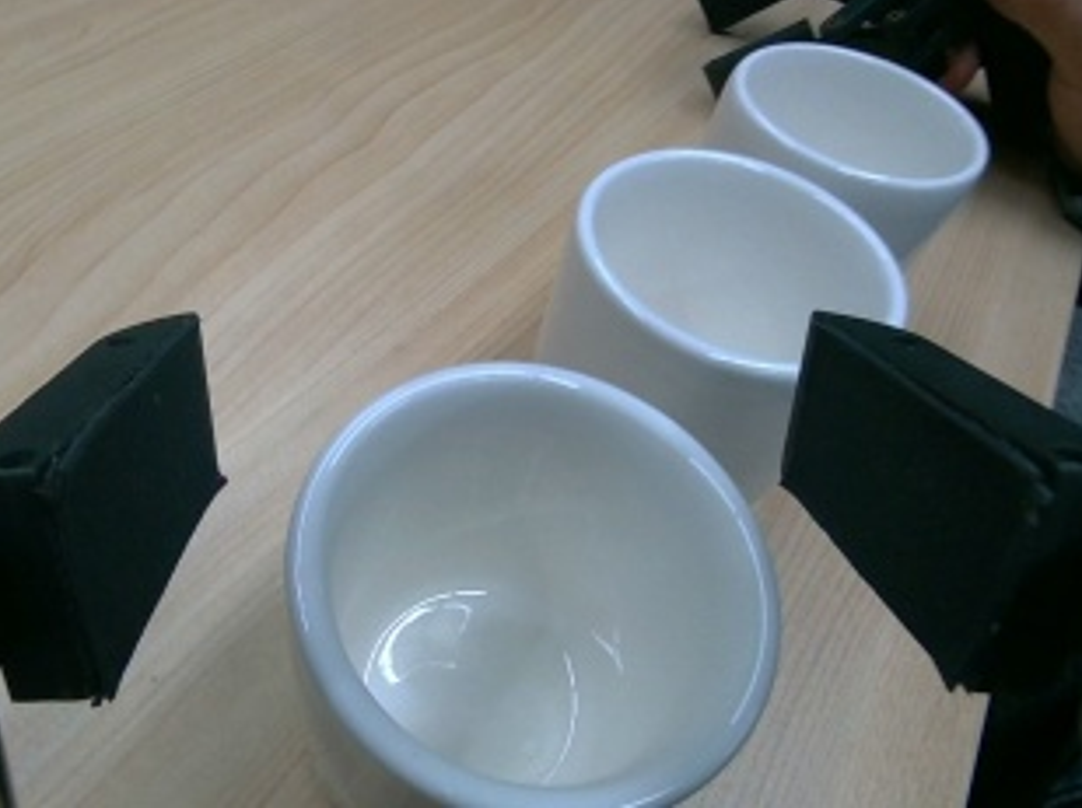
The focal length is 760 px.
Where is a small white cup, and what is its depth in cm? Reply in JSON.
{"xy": [828, 113], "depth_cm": 20.0}
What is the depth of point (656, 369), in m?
0.131
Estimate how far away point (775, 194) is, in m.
0.159
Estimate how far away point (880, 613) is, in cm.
17.6
